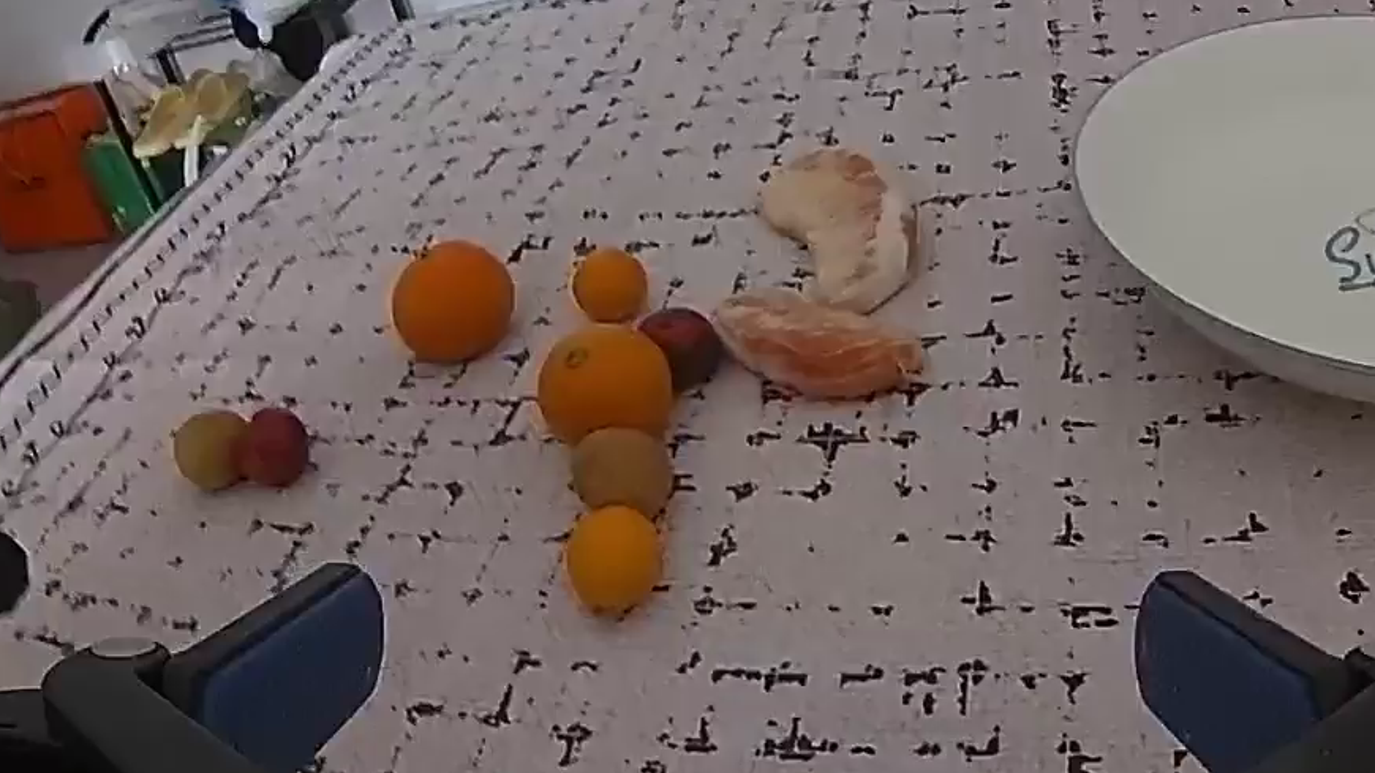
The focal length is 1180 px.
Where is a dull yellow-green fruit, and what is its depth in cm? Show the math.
Location: (618, 467)
Edge pixels: (572, 462), (672, 478)
Size in the image = sqrt((672 - 572)^2 + (478 - 462)^2) = 101 px
Physical size ≈ 2.6 cm
Depth = focal length * physical size / size in the image = 1180 * 2.6 / 101 = 30.4 cm
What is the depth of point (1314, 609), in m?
0.24
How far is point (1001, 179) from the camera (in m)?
0.41
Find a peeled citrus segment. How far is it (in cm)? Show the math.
Location: (828, 353)
Edge pixels: (710, 315), (913, 381)
Size in the image = sqrt((913 - 710)^2 + (381 - 315)^2) = 213 px
Physical size ≈ 6.5 cm
Depth = focal length * physical size / size in the image = 1180 * 6.5 / 213 = 36.0 cm
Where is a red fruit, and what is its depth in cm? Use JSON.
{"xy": [275, 438], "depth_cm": 34.9}
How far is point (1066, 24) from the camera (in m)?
0.51
